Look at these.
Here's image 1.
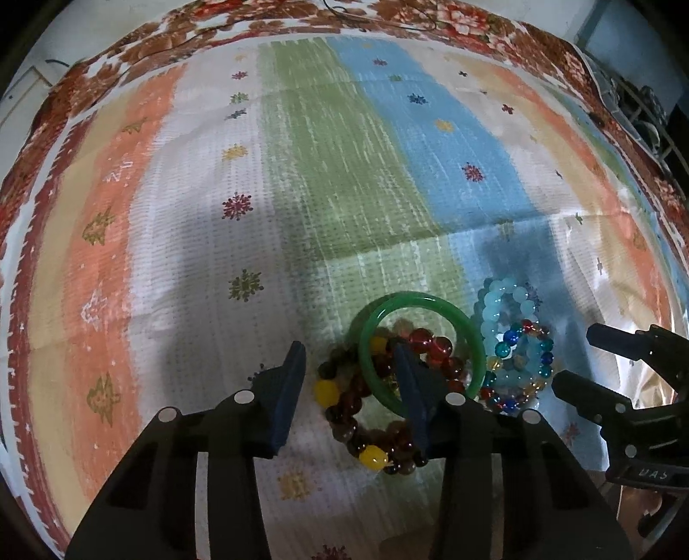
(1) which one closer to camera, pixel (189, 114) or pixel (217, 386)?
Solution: pixel (217, 386)
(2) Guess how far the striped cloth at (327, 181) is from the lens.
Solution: about 0.179m
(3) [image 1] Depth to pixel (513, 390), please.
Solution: about 0.140m
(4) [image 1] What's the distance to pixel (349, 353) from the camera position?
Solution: about 0.140m
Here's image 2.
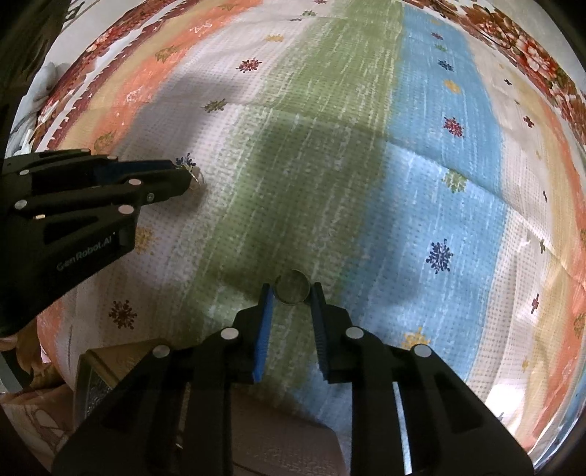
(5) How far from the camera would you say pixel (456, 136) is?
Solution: about 0.138m
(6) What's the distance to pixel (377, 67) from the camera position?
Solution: about 0.157m
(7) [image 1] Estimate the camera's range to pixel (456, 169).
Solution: about 0.197m
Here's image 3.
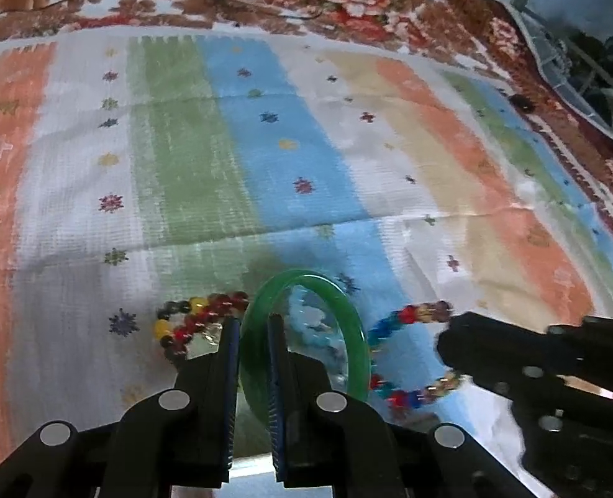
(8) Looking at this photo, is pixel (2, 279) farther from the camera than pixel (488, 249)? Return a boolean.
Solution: false
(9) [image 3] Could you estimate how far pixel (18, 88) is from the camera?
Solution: about 0.353m
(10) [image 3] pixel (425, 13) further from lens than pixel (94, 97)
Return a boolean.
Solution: true
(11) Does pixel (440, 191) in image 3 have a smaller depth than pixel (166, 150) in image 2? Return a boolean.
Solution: false
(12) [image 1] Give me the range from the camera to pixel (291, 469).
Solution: about 0.114m
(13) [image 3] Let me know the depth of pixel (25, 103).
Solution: about 0.344m
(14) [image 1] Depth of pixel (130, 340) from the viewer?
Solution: about 0.125m
